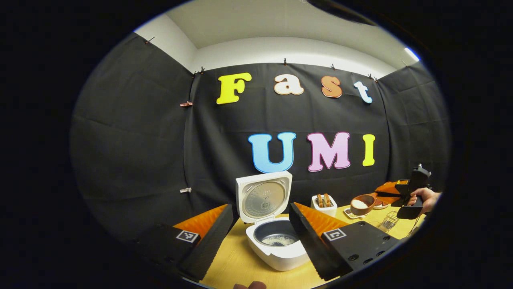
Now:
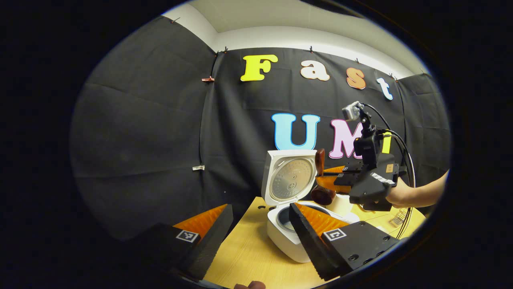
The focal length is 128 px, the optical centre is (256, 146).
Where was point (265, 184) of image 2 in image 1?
[238, 206]
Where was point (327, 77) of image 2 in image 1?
[301, 90]
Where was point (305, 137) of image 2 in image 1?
[282, 155]
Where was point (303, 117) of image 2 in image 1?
[279, 135]
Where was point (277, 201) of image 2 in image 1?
[255, 219]
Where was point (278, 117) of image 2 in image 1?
[255, 138]
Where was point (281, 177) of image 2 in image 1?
[252, 199]
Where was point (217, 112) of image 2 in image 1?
[197, 136]
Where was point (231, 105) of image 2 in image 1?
[210, 129]
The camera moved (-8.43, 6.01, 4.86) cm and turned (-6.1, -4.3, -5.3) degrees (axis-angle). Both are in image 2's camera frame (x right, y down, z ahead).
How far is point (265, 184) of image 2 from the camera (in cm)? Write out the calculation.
Match in image 1: (238, 206)
Lens distortion: too large to triangulate
Depth ≈ 40.9 cm
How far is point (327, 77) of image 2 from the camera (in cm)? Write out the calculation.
Match in image 1: (301, 90)
Lens distortion: too large to triangulate
Depth ≈ 75.3 cm
